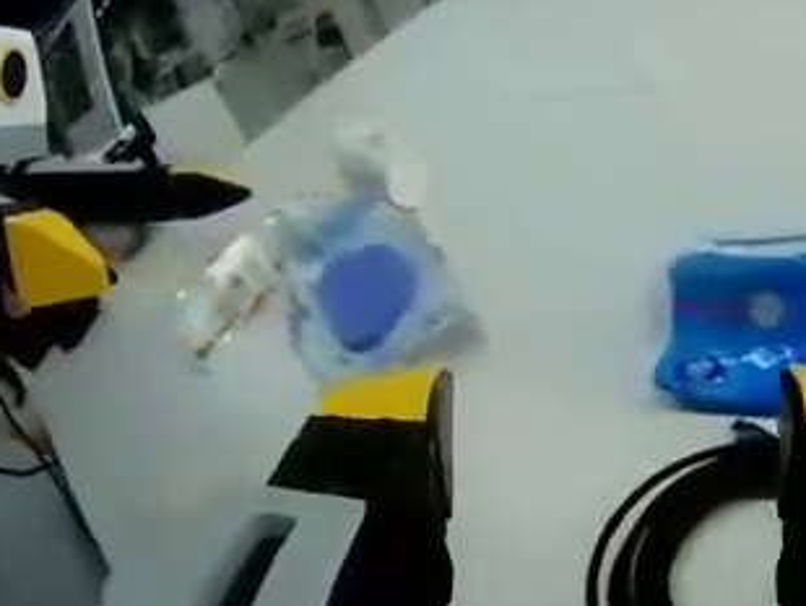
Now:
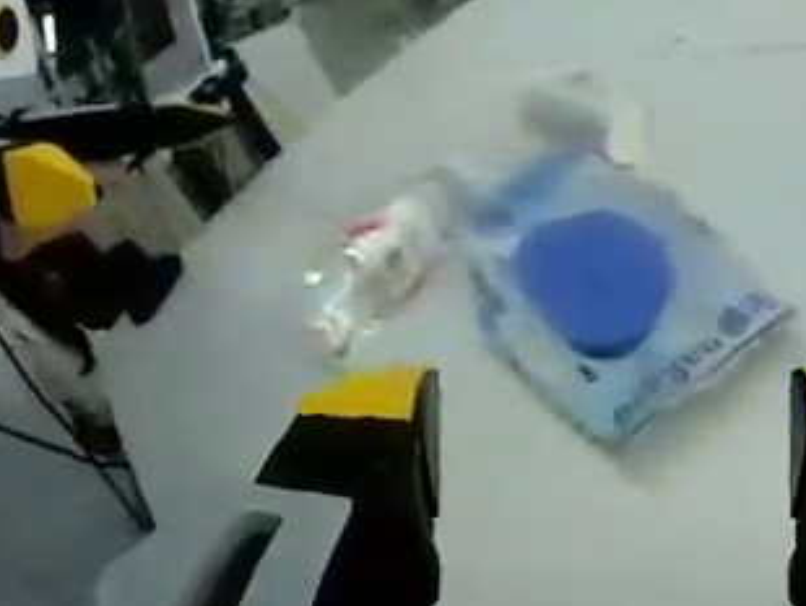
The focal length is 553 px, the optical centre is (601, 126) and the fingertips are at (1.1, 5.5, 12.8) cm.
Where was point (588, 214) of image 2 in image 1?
[370, 246]
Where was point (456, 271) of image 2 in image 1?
[281, 294]
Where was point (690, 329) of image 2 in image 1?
[408, 330]
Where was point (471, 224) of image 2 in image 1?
[295, 257]
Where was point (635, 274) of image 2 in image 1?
[390, 292]
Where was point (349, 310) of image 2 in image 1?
[208, 324]
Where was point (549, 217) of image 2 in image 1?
[346, 249]
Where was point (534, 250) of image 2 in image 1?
[332, 276]
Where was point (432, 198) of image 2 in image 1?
[267, 236]
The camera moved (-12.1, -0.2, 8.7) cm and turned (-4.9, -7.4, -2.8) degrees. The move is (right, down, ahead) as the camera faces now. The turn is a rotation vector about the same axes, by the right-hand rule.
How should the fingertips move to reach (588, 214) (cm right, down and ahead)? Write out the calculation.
Same point in image 1: (370, 246)
Lens distortion: too large to triangulate
Depth ≈ 33.1 cm
Right of the camera = (x - centre x) * depth / focal length = (588 - 601) * 33.1 / 553 = -0.8 cm
Down from the camera = (y - centre y) * depth / focal length = (214 - 126) * 33.1 / 553 = 5.3 cm
Offset = (right, down, depth) - fingertips = (-0.8, 5.3, 33.1) - (1.1, 5.5, 12.8) = (-1.9, -0.2, 20.3) cm
If I closed now, would that point be between the fingertips? no
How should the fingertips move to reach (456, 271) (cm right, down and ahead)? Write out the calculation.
Same point in image 1: (281, 294)
Lens distortion: too large to triangulate
Depth ≈ 34.6 cm
Right of the camera ≈ -9.5 cm
Down from the camera ≈ 9.6 cm
Offset = (right, down, depth) - fingertips = (-9.5, 9.6, 34.6) - (1.1, 5.5, 12.8) = (-10.6, 4.1, 21.8) cm
If I closed now, would that point be between the fingertips? no
